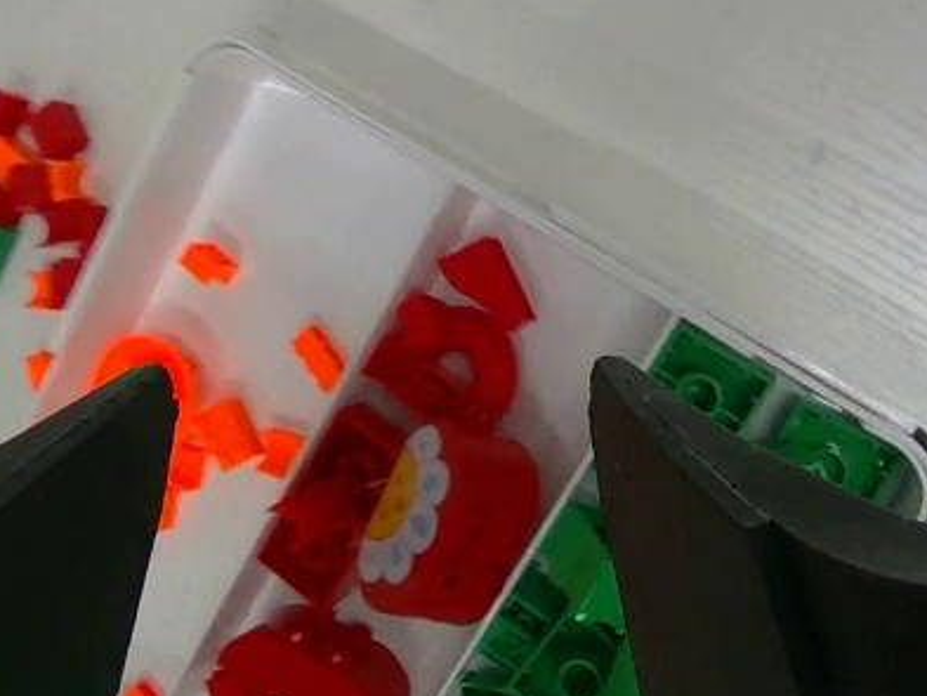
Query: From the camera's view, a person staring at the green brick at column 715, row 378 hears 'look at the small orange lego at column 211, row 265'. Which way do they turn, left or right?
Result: Left.
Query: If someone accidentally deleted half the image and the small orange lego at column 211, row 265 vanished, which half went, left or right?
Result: Left.
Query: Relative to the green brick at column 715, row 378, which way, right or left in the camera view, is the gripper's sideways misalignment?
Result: Left.
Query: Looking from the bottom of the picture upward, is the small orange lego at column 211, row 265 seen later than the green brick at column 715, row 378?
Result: Yes.
